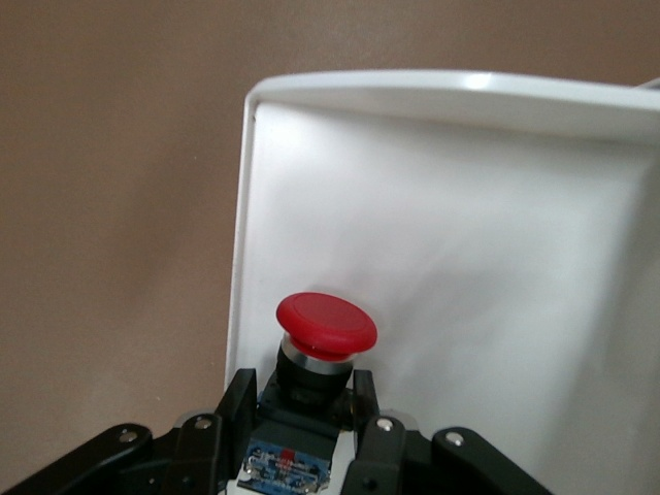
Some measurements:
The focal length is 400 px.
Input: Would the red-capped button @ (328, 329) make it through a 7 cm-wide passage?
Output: yes
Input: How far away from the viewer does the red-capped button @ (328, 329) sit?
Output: approx. 14.3 cm
